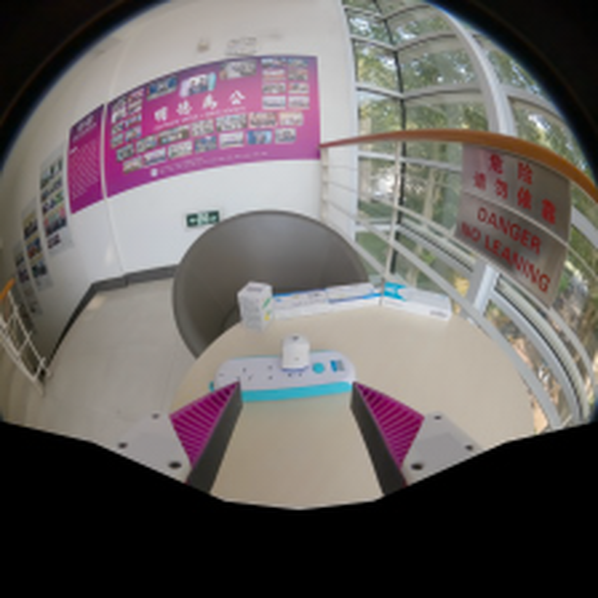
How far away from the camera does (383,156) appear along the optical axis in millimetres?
1997

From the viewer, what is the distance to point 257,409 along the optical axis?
278 millimetres

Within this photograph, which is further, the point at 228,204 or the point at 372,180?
the point at 372,180

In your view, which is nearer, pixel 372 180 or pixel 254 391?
pixel 254 391

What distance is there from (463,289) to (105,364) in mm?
2931

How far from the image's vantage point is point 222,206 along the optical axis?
6.592 feet

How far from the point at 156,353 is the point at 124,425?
594mm

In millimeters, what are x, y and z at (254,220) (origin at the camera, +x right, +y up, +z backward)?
(-201, 353, -1006)

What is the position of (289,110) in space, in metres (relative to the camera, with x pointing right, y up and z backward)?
(-0.087, 1.674, -1.580)

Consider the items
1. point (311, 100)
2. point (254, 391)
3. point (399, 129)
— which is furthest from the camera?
point (399, 129)

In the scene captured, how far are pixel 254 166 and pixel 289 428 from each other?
2129 millimetres

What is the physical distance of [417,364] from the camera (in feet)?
1.086

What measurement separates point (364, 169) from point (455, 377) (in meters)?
2.341

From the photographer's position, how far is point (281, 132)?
1699 mm

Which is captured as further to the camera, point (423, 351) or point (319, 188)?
point (319, 188)

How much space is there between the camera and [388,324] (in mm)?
417

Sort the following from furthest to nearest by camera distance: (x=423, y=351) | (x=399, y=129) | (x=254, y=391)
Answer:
1. (x=399, y=129)
2. (x=423, y=351)
3. (x=254, y=391)

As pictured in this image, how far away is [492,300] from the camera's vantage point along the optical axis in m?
1.250

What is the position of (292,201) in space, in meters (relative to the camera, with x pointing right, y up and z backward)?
(-0.067, 0.919, -2.095)

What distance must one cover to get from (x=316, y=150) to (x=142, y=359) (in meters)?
2.229

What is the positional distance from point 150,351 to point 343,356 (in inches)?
60.46

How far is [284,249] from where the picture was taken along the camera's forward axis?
1045 mm

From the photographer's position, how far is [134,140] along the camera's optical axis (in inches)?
53.61
